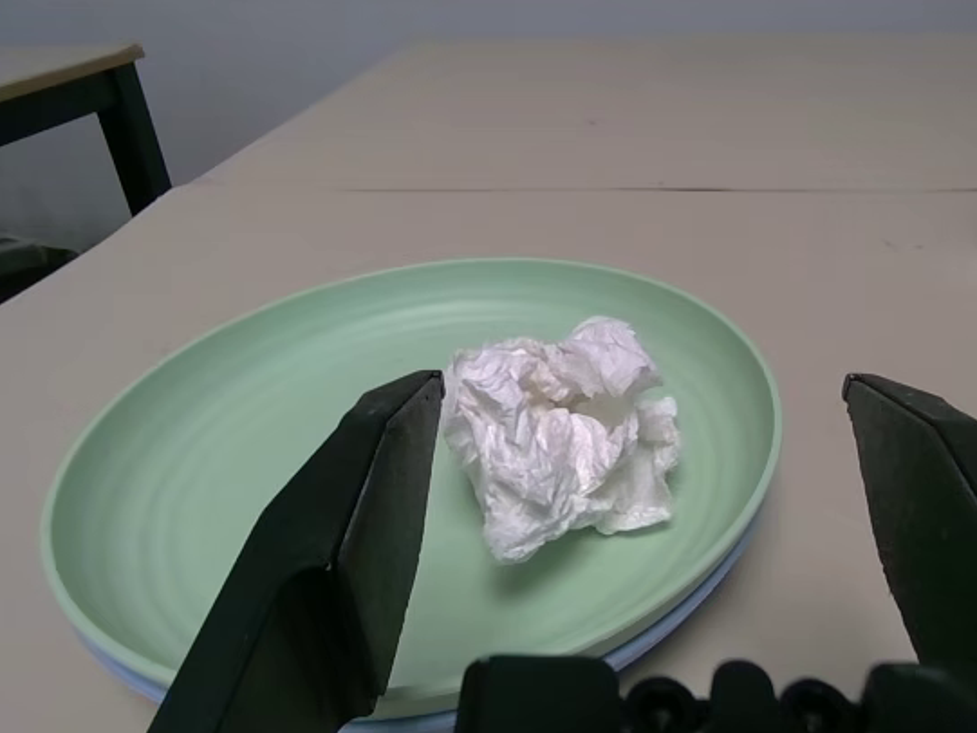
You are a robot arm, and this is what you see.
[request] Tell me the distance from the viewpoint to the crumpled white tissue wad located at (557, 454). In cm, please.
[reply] It's about 15.4 cm away.
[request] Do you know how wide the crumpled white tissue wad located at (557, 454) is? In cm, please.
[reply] roughly 4.5 cm
